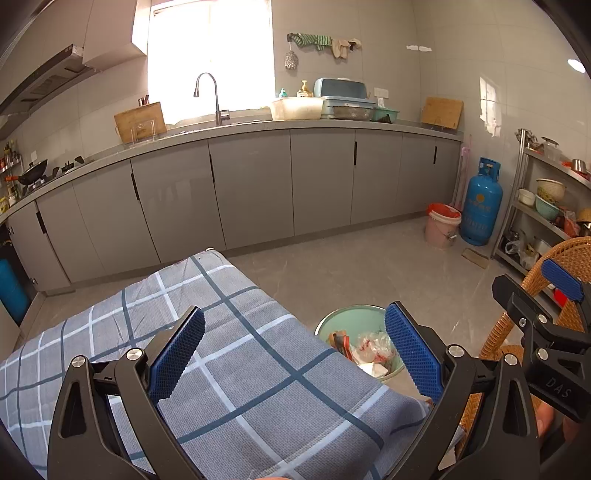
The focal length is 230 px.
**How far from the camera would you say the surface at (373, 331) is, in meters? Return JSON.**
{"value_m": 0.544}

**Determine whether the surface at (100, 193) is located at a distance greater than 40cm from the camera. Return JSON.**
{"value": true}

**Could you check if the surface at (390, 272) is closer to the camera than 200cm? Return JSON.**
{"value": true}

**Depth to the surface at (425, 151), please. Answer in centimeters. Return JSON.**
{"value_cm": 142.8}

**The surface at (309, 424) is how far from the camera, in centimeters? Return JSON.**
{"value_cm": 22.3}

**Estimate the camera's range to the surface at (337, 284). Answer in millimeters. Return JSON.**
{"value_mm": 1163}

